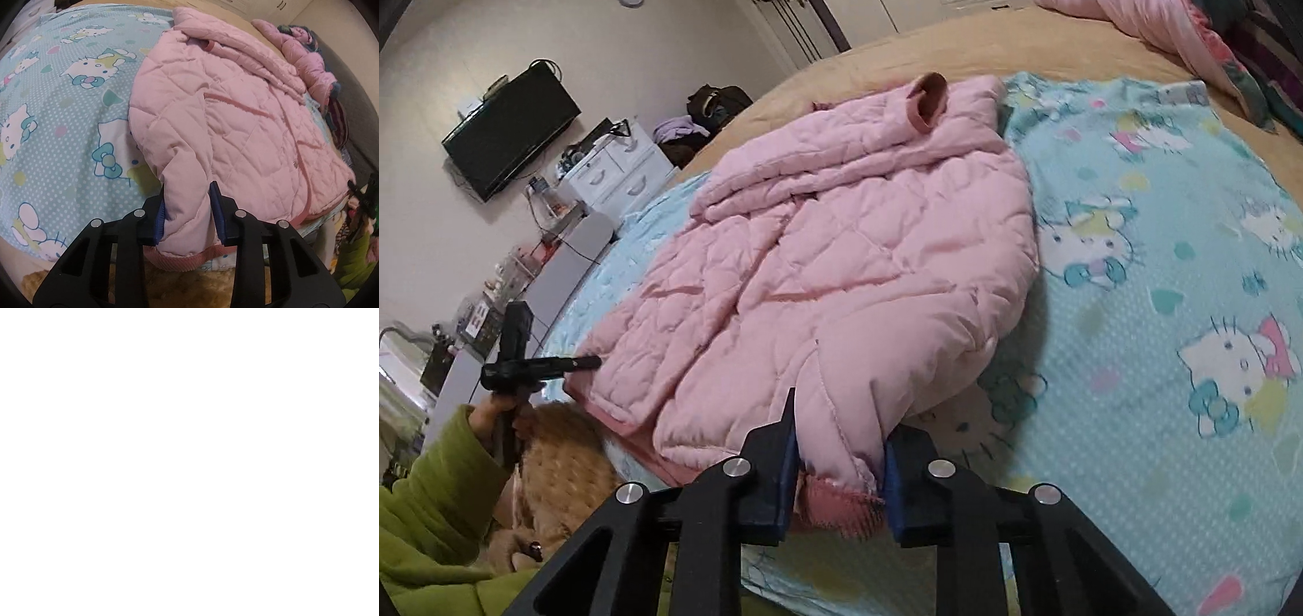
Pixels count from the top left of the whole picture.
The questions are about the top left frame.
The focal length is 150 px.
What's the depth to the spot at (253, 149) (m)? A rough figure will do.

Around 0.17 meters

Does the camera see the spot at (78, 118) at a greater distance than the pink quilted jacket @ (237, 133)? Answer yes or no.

No

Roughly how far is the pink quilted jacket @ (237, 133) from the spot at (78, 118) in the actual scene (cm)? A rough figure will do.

Around 18 centimeters

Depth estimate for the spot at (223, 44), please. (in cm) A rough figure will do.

Around 26 centimeters

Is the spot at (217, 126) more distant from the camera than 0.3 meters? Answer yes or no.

No

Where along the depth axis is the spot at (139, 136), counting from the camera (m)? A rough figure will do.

Around 0.13 meters

